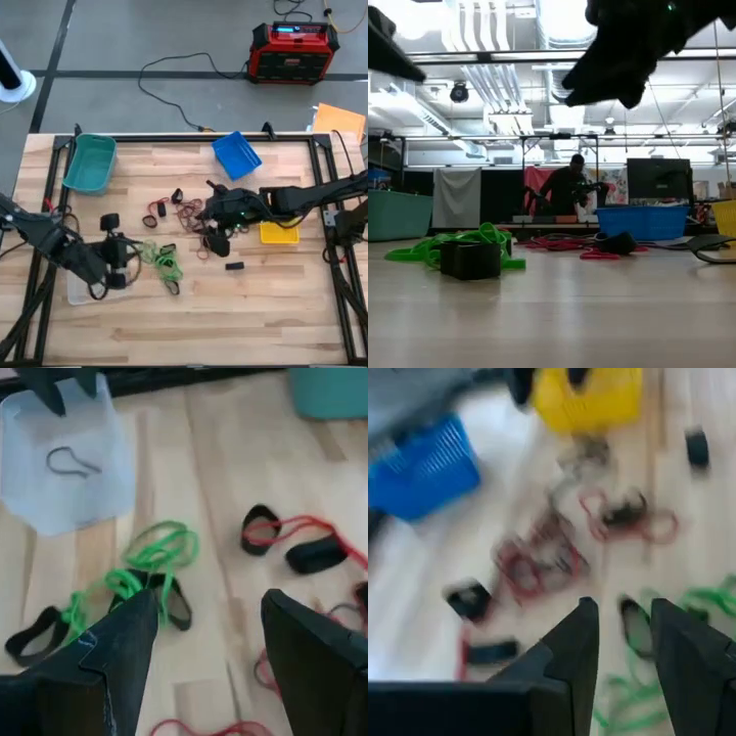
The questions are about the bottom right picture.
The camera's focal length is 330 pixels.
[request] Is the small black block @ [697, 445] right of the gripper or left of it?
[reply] right
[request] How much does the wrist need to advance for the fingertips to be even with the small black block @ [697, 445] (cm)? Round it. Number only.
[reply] 27
